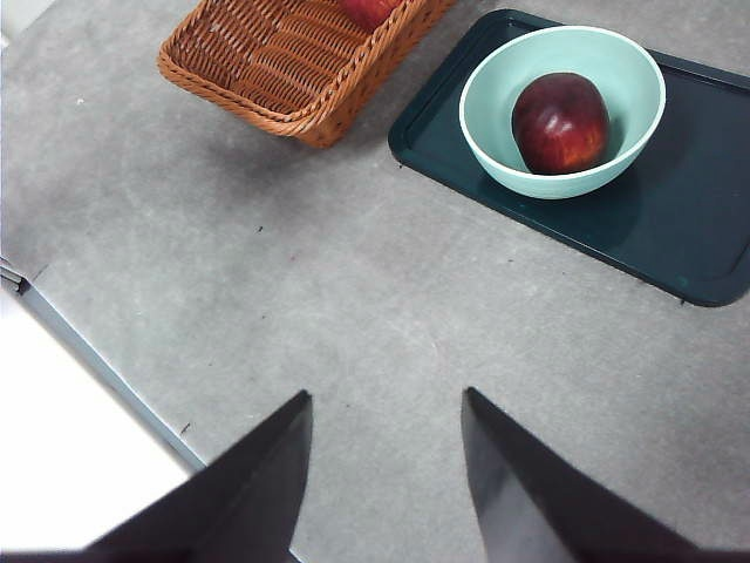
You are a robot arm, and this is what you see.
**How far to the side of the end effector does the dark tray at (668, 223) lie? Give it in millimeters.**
right: 178 mm

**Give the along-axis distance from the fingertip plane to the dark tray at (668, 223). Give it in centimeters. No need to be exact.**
22 cm

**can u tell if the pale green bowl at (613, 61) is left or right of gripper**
right

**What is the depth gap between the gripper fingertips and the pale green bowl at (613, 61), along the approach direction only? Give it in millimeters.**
262 mm

